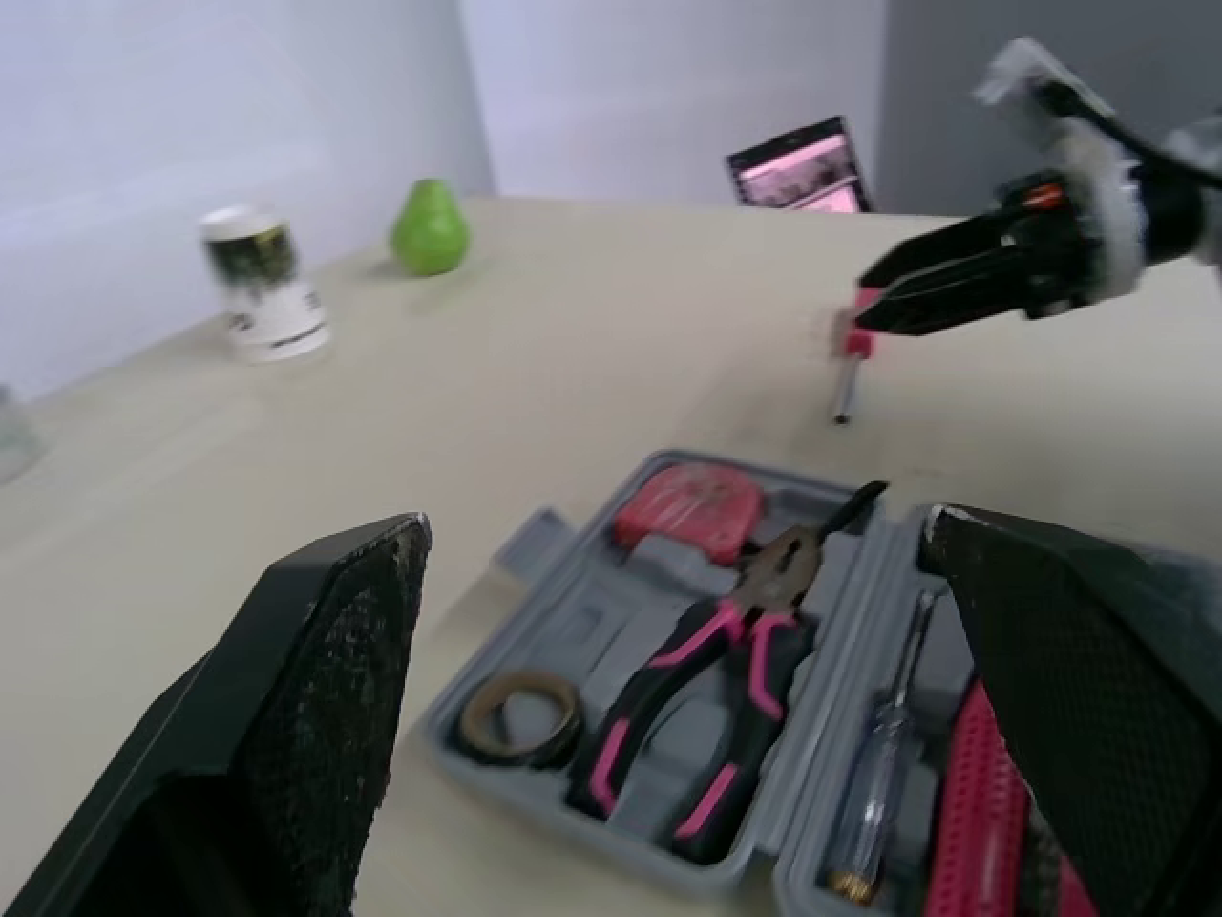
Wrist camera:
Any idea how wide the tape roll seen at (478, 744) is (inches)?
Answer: About 1.8 inches.
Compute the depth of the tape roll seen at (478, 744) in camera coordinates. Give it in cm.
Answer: About 26.0 centimetres.
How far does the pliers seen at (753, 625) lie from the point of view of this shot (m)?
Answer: About 0.290 metres.
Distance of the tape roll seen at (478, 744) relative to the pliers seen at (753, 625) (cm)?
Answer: About 11.1 centimetres.
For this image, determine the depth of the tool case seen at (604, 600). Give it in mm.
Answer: About 320 millimetres.
